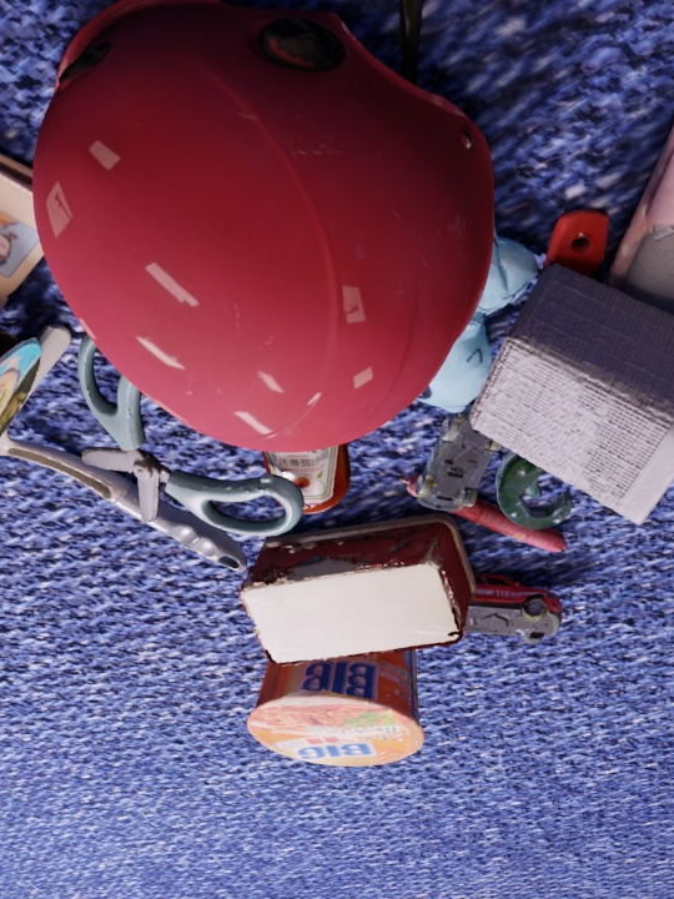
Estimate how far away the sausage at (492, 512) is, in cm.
86.7
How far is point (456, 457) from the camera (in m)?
0.779
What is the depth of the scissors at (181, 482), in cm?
73.9
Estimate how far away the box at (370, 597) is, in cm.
88.9
